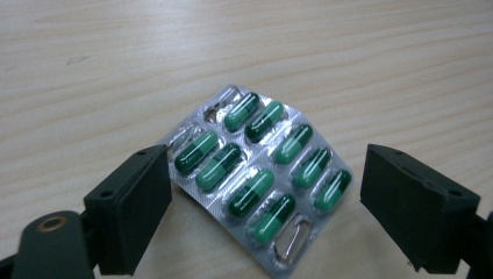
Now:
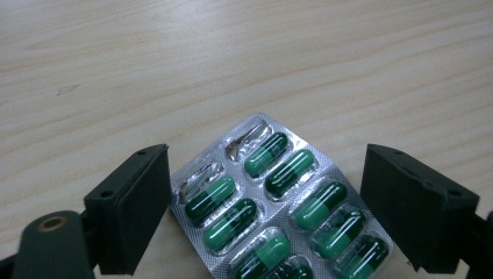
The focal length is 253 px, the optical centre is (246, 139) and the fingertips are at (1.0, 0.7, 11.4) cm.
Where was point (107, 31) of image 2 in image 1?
[116, 12]
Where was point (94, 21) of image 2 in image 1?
[103, 2]
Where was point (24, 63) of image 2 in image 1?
[33, 34]
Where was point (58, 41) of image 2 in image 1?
[67, 17]
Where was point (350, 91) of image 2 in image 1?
[338, 75]
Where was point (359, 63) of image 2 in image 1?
[346, 53]
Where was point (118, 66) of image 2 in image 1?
[127, 43]
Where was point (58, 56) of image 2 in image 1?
[68, 30]
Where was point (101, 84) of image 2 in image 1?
[111, 57]
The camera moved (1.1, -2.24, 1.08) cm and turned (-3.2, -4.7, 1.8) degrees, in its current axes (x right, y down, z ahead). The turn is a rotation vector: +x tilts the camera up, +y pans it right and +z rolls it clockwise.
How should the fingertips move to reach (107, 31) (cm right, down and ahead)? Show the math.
Match in image 1: (116, 12)
Lens distortion: small
With the camera's turn undone = (116, 12) rotated by (3.2, 4.7, -1.8) degrees = (134, 3)
Parallax in y = 3 - 31 = -28 px
Pixels from centre = 3 - 139 = -136 px
Depth = (focal length × move down - pixels from centre × move ahead) / parallax = (253 × (-2.24) - (-136) × 1.08) / (-28) = (-566.72 - (-146.88)) / (-28) = -419.84 / (-28) = 15.0 cm
Right of the camera = (x - centre x) × depth / focal length = (107 - 246) × 15.0 / 253 = -8.2 cm
Down from the camera = (y - centre y) × depth / focal length = (31 - 139) × 15.0 / 253 = -6.4 cm
From the fingertips = (right, down, depth) - fingertips = (-8.2, -6.4, 15.0) - (1.0, 0.7, 11.4) = (-9.2, -7.1, 3.6) cm
Between the fingers? no
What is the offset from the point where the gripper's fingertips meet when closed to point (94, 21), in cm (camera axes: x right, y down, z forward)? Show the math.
Match in image 1: (103, 2)
Lens distortion: small
With the camera's turn undone = (103, 2) rotated by (3.2, 4.7, -1.8) degrees = (121, -6)
Parallax in x = 121 - 94 = 27 px
Pixels from centre = 121 - 246 = -125 px
Depth = (focal length × move right - pixels from centre × move ahead) / parallax = (253 × 1.1 - (-125) × 1.08) / 27 = (278.3 - (-135)) / 27 = 413.3 / 27 = 15.3 cm
Right of the camera = (x - centre x) × depth / focal length = (94 - 246) × 15.3 / 253 = -9.2 cm
Down from the camera = (y - centre y) × depth / focal length = (21 - 139) × 15.3 / 253 = -7.1 cm
From the fingertips = (right, down, depth) - fingertips = (-9.2, -7.1, 15.3) - (1.0, 0.7, 11.4) = (-10.2, -7.8, 3.9) cm
Between the fingers? no
